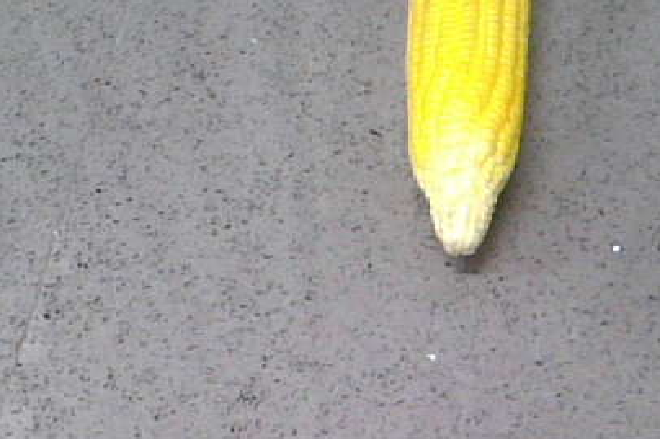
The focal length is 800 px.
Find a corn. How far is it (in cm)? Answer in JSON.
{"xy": [468, 15], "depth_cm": 32.1}
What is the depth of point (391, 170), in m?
0.34
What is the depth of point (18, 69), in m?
0.37
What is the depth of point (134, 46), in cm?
37.7
